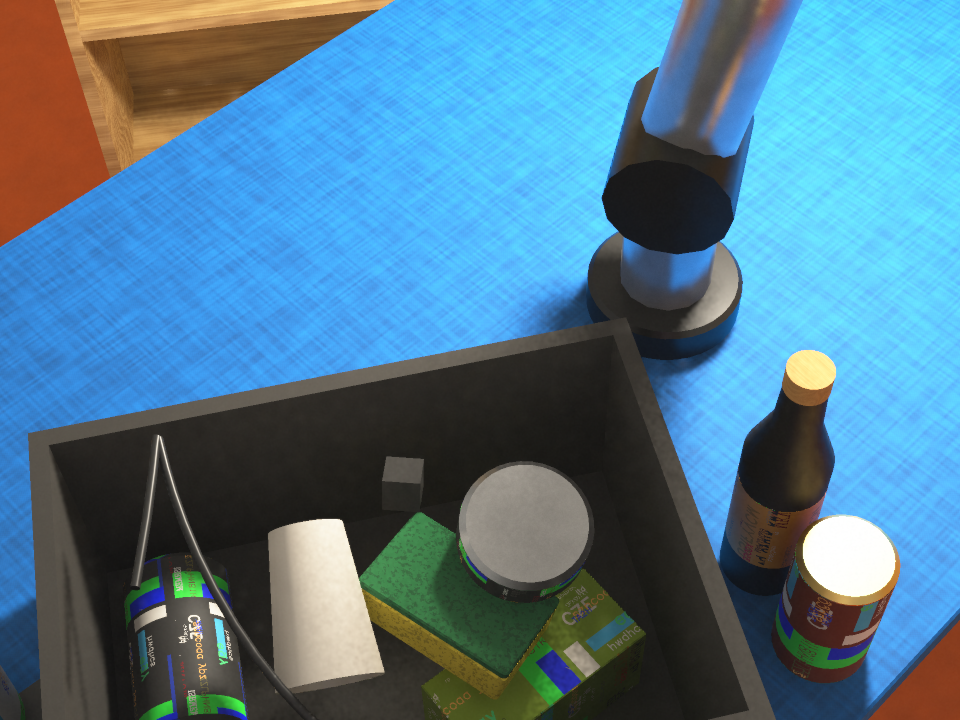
the bottle near (780, 479) observed depth	94.1 cm
the spot at pixel (172, 97) depth from viewpoint	216.7 cm
depth to the can near (834, 597)	92.0 cm
